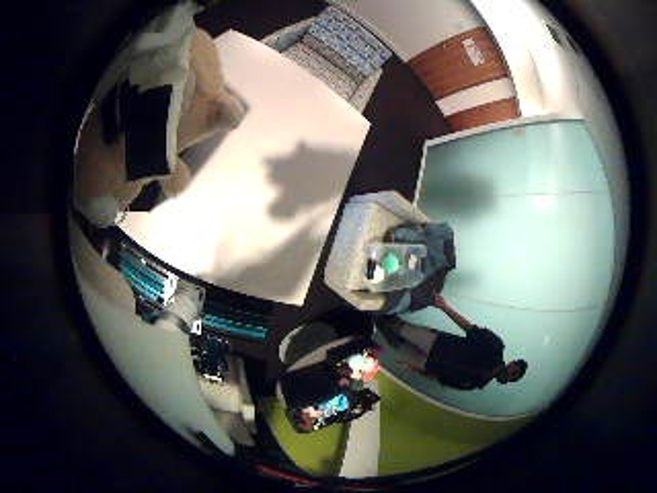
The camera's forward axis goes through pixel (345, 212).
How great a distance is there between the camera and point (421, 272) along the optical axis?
3.612 ft

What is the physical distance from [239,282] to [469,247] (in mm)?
1980

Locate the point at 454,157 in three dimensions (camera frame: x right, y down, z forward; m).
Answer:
(1.637, -0.799, 2.023)

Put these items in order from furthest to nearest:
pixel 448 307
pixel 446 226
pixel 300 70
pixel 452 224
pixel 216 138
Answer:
pixel 452 224
pixel 446 226
pixel 448 307
pixel 300 70
pixel 216 138

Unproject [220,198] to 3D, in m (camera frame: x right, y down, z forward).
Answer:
(-0.350, -0.029, 0.343)

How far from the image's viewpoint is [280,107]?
0.439 meters

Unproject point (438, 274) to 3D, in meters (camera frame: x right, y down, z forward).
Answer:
(0.720, 0.526, 1.075)

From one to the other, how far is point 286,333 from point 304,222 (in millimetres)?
1297

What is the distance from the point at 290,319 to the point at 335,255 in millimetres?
727

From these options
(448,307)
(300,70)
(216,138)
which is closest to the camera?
(216,138)

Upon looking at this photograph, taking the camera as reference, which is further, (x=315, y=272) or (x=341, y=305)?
(x=341, y=305)

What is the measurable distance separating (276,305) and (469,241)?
6.694 ft

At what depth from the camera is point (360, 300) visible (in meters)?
0.850

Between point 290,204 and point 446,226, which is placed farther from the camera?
point 446,226

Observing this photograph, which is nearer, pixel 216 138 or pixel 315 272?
pixel 216 138

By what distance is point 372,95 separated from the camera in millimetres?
1896

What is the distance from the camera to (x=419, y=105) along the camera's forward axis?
277.3cm

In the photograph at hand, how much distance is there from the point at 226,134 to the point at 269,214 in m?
0.276

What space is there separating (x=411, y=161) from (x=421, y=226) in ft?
4.571

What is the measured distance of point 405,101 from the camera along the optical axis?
95.29 inches

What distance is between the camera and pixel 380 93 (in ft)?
6.592

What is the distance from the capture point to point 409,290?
106.8cm

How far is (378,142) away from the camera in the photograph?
6.146 feet
